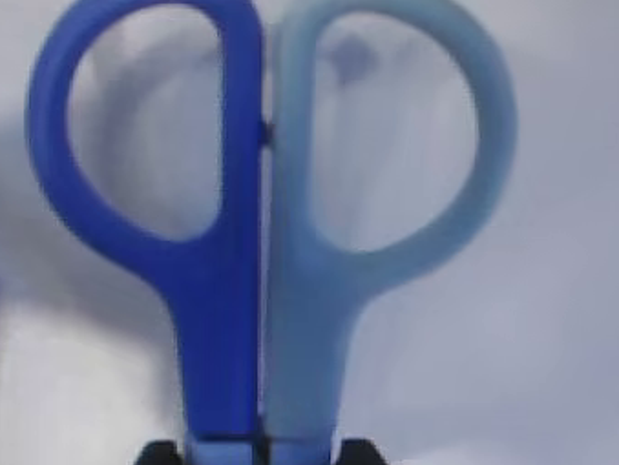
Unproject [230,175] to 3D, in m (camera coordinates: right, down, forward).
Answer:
(-0.009, -0.007, 0.107)

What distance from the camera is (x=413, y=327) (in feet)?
0.43

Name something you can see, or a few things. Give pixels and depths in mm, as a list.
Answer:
- blue scissors (258, 241): 108 mm

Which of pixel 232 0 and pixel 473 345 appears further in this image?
pixel 473 345

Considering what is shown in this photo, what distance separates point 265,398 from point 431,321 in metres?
0.03

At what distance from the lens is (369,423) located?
0.447ft

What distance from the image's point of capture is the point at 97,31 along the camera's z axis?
11.5 centimetres

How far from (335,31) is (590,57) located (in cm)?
3.4

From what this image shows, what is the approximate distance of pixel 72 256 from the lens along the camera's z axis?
0.13 metres

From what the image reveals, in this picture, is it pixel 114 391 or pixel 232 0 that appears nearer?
pixel 232 0

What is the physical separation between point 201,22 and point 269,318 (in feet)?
0.13

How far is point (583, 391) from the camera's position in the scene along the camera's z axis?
13.6cm

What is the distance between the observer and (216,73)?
0.396ft

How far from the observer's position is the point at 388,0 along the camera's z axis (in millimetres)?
116

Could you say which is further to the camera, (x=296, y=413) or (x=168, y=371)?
(x=168, y=371)

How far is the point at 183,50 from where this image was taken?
120mm

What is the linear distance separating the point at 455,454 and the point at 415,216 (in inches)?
1.54

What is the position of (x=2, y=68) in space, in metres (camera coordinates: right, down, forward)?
(-0.041, -0.022, 0.120)
